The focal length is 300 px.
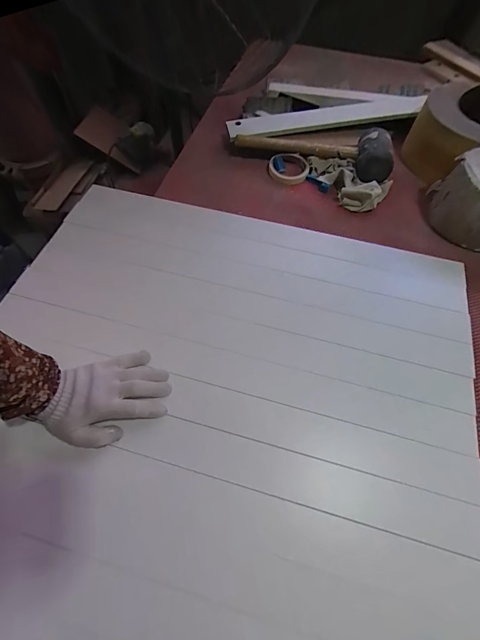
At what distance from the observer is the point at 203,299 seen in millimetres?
527

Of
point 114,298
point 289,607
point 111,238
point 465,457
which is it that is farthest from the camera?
point 111,238

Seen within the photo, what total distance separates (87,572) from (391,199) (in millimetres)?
814

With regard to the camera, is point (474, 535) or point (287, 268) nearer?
point (474, 535)

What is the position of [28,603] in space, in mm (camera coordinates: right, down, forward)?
(-233, 312, 334)

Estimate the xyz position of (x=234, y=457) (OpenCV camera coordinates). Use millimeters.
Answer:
(-8, 187, 414)

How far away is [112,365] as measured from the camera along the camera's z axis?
446 mm

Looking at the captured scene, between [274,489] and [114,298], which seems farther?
[114,298]

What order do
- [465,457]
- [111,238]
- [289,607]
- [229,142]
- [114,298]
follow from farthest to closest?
1. [229,142]
2. [111,238]
3. [114,298]
4. [465,457]
5. [289,607]

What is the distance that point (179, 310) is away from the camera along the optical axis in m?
0.523

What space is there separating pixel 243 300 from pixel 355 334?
19.2 cm

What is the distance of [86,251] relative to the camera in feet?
1.948

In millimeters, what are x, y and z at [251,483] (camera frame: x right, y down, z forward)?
(15, 215, 401)

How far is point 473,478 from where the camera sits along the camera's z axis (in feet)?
1.328

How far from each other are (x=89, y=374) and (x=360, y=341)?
0.412 metres

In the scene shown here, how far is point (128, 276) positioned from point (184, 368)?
0.215m

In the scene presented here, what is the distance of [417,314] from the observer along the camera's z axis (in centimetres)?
50.7

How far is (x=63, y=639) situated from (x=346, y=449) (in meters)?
0.384

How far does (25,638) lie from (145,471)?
18.9 cm

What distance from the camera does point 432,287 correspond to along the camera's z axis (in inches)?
21.66

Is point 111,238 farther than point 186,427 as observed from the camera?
Yes

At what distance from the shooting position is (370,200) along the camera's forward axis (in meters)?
0.628

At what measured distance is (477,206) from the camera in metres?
0.528
